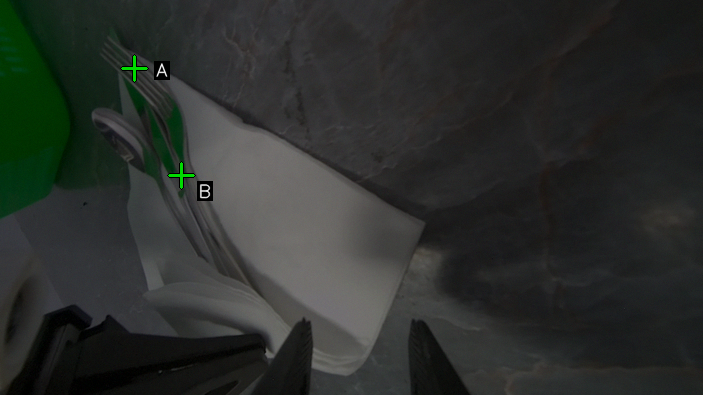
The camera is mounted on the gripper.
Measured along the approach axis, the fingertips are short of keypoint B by 8.9 cm.
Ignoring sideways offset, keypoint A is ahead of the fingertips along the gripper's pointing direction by 10.8 cm.
